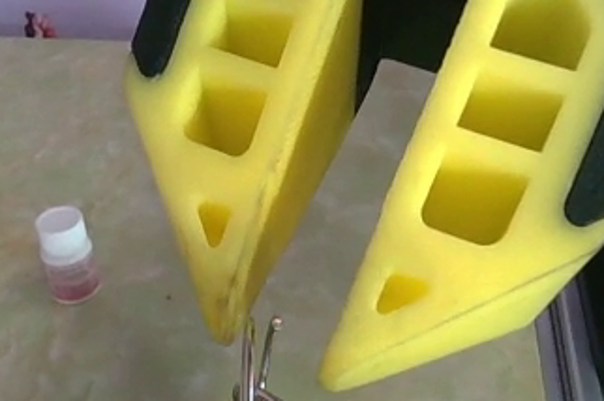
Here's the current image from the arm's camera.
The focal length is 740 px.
- Edge to edge, how wide is the small white vial at pixel (66,246) in millimeters? Tell me briefly.
- I'd put it at 28 millimetres.
- What's the physical length of the small white vial at pixel (66,246) in millimeters? Tell me briefly.
- 55 millimetres or so.
